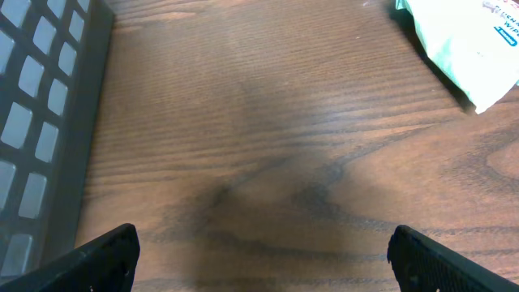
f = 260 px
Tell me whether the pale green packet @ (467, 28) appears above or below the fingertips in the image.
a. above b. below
a. above
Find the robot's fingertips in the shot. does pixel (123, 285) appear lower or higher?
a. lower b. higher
a. lower
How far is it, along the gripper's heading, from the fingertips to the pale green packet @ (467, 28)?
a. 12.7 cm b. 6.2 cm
a. 12.7 cm
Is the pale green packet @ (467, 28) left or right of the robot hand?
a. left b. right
b. right
